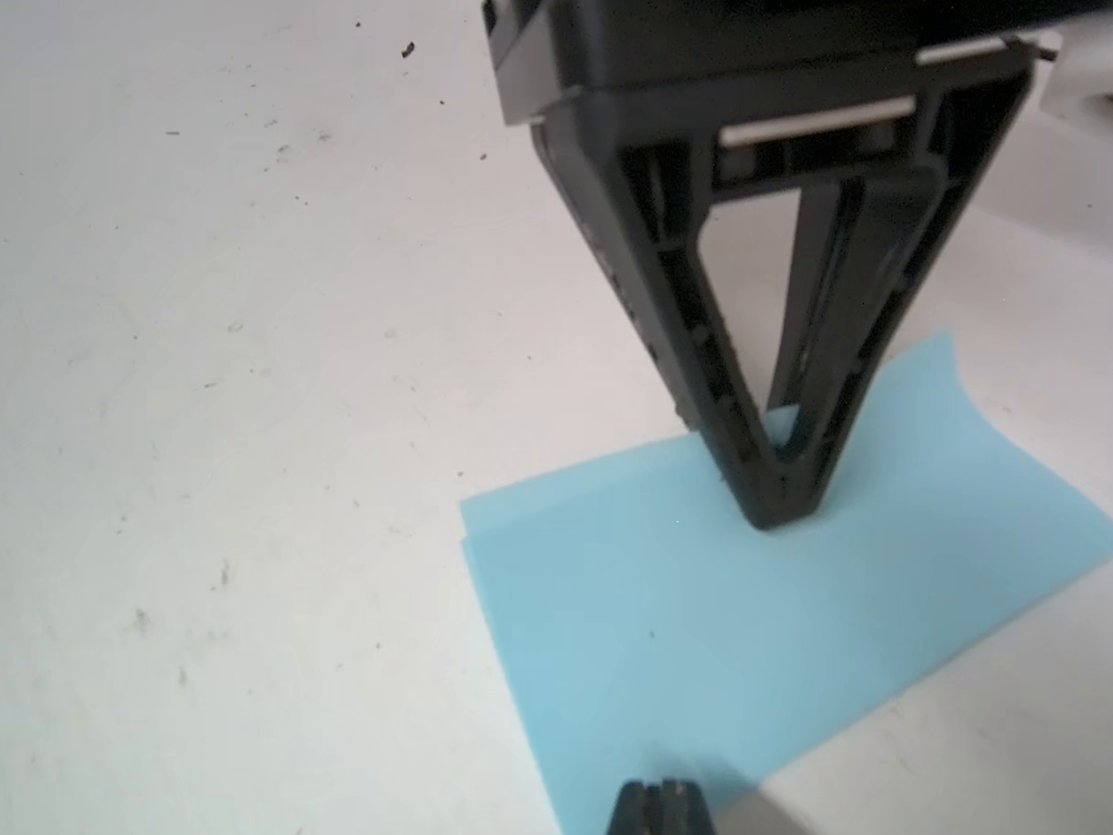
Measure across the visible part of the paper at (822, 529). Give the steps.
Physical size ≈ 11.8 cm
Opposite edges: (513, 698), (997, 434)
Apparent size = √((997 - 513)² + (698 - 434)²) = 551 px
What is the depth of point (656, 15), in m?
0.067
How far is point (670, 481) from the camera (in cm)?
13.9
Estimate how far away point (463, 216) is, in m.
0.199
